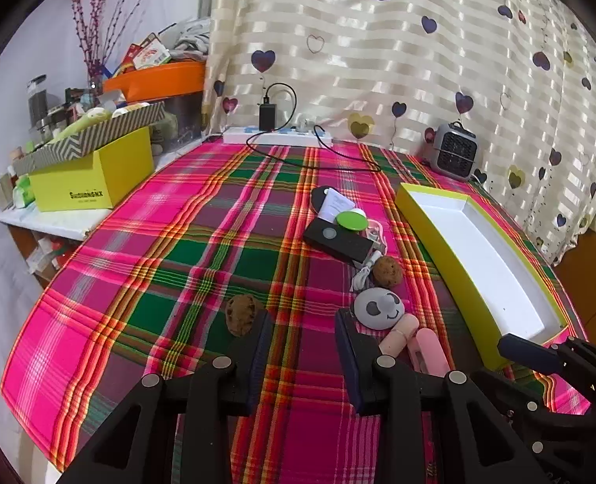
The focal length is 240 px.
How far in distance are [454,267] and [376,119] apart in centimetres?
49.4

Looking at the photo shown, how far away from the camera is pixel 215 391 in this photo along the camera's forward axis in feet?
0.19

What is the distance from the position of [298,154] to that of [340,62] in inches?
11.15

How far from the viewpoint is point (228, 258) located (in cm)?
22.6

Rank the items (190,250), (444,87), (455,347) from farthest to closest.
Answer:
(444,87) > (190,250) > (455,347)

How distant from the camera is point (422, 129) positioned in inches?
21.47

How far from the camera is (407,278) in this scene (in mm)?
222

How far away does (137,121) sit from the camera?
0.30 metres

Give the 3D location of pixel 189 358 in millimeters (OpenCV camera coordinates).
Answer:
(-77, 81, 144)

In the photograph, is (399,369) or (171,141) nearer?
(399,369)

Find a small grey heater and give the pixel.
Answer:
(457, 150)

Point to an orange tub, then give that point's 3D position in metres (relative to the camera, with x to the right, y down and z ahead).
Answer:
[161,80], at (-0.287, -0.345, 0.364)

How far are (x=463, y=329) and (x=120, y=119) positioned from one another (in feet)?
1.67

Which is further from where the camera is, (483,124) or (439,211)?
(483,124)

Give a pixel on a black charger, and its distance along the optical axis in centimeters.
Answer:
(267, 115), 50.7 centimeters

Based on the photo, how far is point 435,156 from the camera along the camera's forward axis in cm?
49.2

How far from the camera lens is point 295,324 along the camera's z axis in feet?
0.57

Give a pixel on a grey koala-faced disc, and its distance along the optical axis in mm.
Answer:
(381, 307), 177 mm

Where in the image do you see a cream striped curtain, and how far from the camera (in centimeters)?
(381, 66), 45.6 centimeters

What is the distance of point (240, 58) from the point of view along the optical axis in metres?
0.48

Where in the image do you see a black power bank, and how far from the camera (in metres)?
[337, 243], 0.224 metres

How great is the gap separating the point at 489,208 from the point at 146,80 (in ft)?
2.61

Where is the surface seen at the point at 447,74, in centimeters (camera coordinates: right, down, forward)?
(38.3, -44.5, 42.7)
